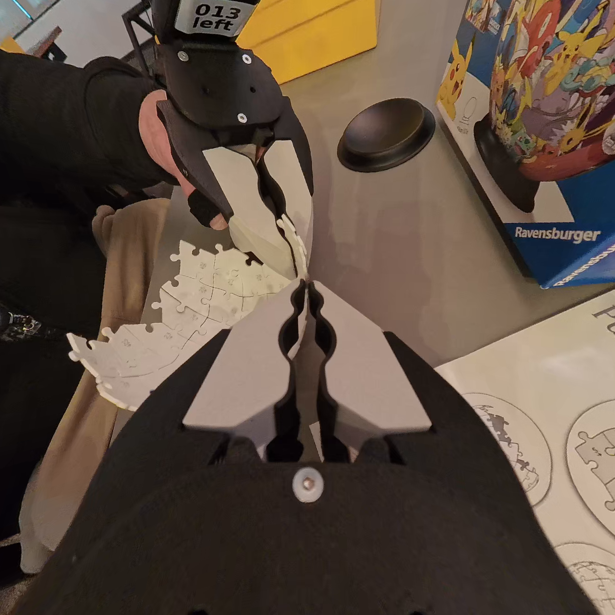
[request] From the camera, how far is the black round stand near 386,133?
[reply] 23.6 cm
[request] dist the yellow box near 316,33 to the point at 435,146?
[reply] 23.7 cm
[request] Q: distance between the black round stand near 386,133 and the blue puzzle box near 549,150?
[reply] 14.4 cm
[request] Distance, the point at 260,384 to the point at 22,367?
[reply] 29.8 cm
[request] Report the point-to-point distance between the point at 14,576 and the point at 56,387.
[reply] 23.7 cm
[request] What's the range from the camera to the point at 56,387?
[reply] 25.9 cm
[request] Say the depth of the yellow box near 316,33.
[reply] 31.5 cm
